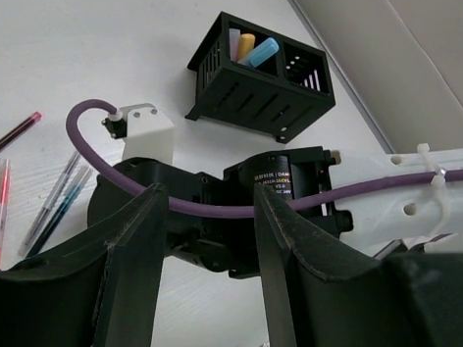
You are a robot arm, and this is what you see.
Should I advise someone starting from the red pen at column 3, row 163 to search to the left in the image for the blue pen at column 77, row 184?
A) yes
B) no
=> B)
If the image gets a direction arrow showing which way the gripper must move to reach the red pen at column 3, row 163, does it point right or left?
A) left
B) right
=> A)
Which direction, right or left, would you tug the blue pen at column 77, row 184 to get it nearer the middle of the image?
A) right
B) left
=> A)
